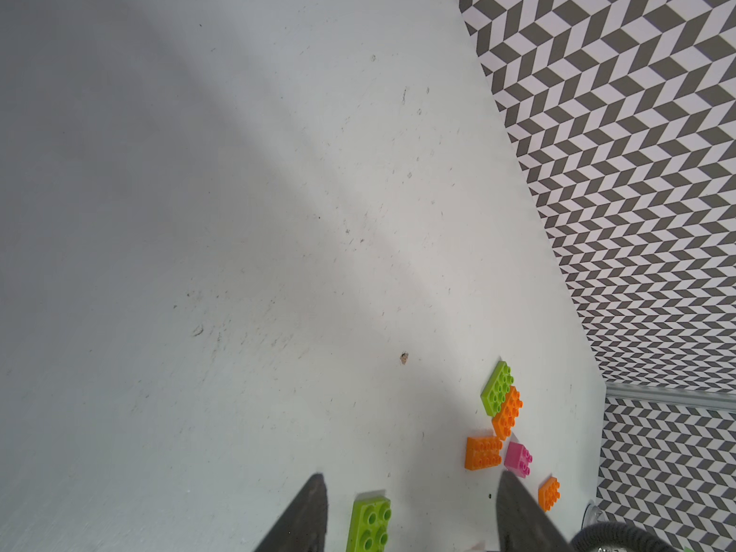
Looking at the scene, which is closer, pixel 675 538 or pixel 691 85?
pixel 691 85

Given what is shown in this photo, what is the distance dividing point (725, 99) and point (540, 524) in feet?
1.755

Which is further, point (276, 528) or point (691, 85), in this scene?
point (691, 85)

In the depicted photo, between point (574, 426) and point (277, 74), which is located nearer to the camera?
point (277, 74)

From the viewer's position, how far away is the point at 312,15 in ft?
0.835

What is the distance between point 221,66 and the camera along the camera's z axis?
0.676ft

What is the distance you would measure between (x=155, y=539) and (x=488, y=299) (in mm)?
374

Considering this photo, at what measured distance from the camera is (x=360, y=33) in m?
0.286

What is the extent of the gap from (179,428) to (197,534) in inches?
2.18

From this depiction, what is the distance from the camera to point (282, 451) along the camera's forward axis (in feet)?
0.676

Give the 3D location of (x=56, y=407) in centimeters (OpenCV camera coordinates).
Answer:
(-13.1, 5.3, 14.5)

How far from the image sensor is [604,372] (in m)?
0.824

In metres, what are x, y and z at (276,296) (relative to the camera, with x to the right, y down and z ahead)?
(-0.058, 0.014, 0.214)

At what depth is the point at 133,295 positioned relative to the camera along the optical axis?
0.166 m

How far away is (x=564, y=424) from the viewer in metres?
0.561

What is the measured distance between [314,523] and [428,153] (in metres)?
0.327

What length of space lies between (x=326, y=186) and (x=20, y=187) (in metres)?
0.153

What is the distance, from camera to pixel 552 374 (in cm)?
54.0

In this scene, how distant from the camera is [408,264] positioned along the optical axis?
0.998 ft

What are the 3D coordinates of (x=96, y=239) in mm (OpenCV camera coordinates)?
(-123, -15, 160)

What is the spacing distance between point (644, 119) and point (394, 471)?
50.8 centimetres

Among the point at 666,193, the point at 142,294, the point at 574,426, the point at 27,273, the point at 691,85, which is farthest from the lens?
the point at 574,426

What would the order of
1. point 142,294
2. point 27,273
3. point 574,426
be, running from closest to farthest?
1. point 27,273
2. point 142,294
3. point 574,426
